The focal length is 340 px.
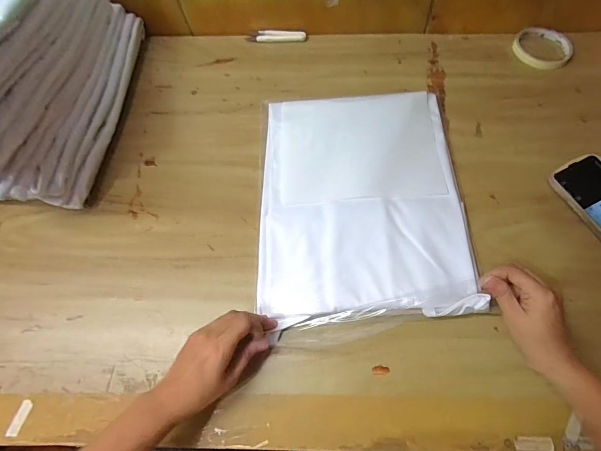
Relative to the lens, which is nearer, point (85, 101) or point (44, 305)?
point (44, 305)

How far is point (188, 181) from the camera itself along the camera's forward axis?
496mm

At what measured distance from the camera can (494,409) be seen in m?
0.338

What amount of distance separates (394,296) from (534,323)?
13.7 cm

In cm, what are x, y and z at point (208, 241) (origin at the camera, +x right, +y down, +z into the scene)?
(-11.8, 2.1, 45.3)

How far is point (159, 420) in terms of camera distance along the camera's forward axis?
318 mm

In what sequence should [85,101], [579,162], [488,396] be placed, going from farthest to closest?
1. [85,101]
2. [579,162]
3. [488,396]

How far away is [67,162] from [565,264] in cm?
63.0

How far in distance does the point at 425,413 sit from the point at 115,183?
0.493 m

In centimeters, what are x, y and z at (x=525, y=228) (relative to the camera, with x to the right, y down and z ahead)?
(28.9, 0.4, 40.9)

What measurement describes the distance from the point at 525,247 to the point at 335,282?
242 mm

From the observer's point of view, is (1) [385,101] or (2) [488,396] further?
(1) [385,101]

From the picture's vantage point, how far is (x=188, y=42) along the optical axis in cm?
60.0

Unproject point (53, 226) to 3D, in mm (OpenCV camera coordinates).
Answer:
(-329, 1, 487)

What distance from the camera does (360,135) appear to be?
18.74 inches

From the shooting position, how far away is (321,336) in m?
0.383

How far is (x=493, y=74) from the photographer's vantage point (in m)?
0.517

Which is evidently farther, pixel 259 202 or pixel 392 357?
pixel 259 202

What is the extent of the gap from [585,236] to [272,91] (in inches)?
19.16

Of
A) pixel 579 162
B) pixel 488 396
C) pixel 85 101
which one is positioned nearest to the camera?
pixel 488 396

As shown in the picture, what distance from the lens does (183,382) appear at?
330mm

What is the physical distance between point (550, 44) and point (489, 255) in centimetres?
39.6

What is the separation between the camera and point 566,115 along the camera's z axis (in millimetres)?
471
